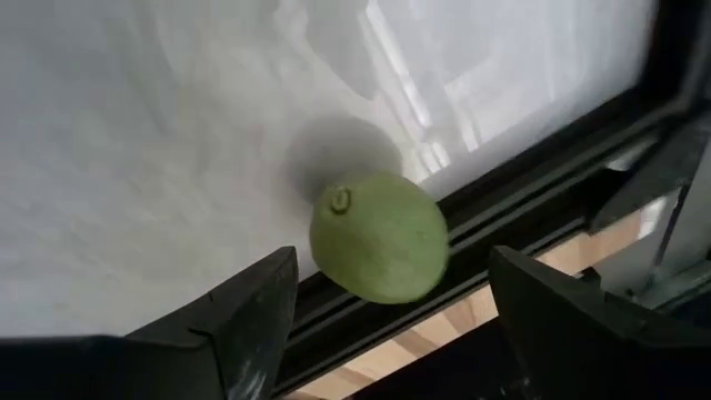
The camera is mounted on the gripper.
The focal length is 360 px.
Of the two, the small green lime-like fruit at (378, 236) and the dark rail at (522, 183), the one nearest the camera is the small green lime-like fruit.
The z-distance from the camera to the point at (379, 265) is 12.3 centimeters.
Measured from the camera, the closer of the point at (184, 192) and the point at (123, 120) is the point at (123, 120).
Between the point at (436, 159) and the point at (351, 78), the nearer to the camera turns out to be the point at (351, 78).
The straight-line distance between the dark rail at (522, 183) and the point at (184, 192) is 15.9 centimeters.
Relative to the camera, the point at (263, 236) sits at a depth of 16.2 centimeters.
